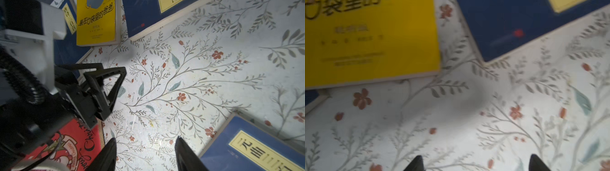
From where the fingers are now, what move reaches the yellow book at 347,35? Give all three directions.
4.0 inches left, then 2.4 inches up, then 2.4 inches forward

